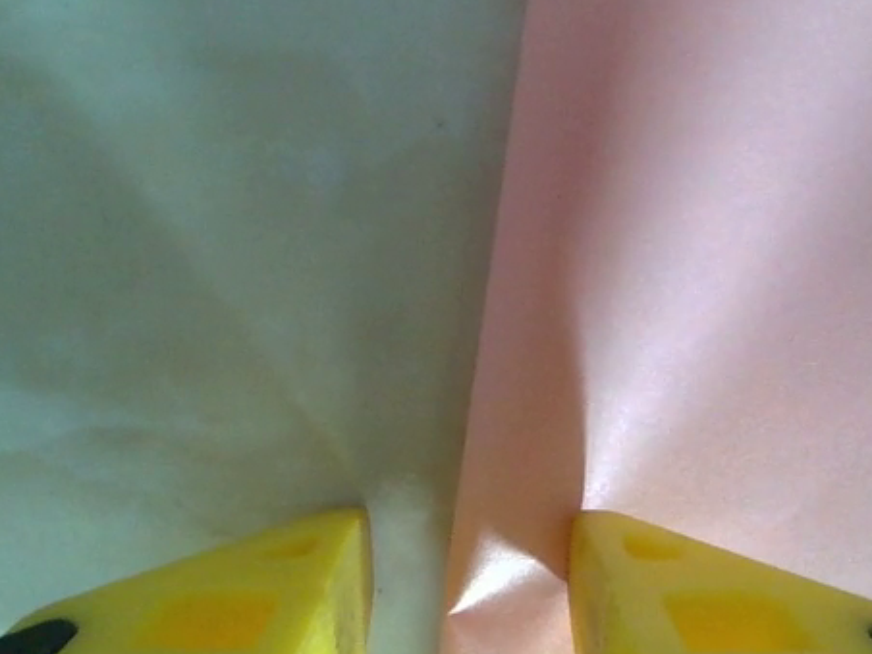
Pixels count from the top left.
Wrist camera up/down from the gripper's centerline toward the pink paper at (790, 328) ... up
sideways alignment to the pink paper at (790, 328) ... 4 centimetres to the right
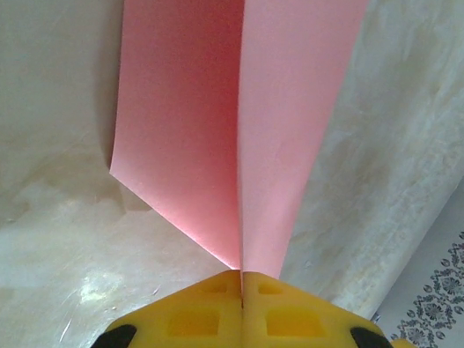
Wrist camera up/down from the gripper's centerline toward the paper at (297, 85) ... up
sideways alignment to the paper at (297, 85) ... 2 centimetres to the right
